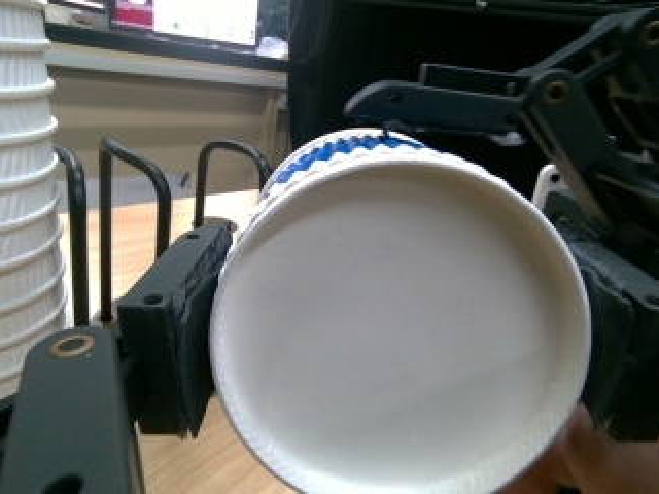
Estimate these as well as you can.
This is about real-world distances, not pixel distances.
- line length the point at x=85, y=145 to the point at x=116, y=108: 16 cm
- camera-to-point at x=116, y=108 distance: 148 cm
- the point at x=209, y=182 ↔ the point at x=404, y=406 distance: 227 cm
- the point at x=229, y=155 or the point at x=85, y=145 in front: the point at x=85, y=145
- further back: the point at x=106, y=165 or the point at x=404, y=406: the point at x=106, y=165
